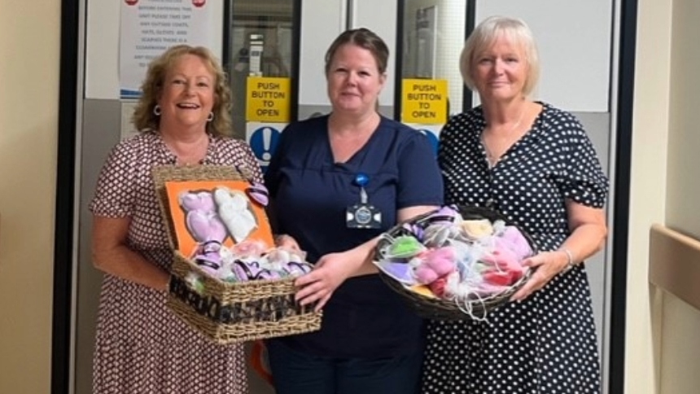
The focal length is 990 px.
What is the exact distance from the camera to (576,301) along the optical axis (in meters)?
2.36

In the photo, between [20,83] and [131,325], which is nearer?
[131,325]

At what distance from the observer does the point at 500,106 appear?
7.70ft

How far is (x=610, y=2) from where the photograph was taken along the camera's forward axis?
2.87 m

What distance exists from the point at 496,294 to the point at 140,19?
1379 millimetres

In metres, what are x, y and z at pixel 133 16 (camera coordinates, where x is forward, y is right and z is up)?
(2.83, -0.62, 0.51)

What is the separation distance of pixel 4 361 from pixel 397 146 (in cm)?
139

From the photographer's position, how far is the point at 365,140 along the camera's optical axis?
2377 mm

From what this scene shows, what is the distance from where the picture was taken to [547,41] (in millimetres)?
2858

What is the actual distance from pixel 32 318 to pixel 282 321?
113 cm

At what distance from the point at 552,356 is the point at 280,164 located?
80cm

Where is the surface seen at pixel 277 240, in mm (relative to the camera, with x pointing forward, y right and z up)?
(2334, -171, -102)

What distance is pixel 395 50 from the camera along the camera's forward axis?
285 cm

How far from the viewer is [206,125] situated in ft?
8.20

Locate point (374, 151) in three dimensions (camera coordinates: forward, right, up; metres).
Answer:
(2.35, 0.06, 0.11)

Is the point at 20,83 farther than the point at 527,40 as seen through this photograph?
Yes

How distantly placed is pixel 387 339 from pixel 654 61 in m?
1.21

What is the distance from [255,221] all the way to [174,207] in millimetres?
187

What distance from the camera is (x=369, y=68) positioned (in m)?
2.32

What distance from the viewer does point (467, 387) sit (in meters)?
2.35
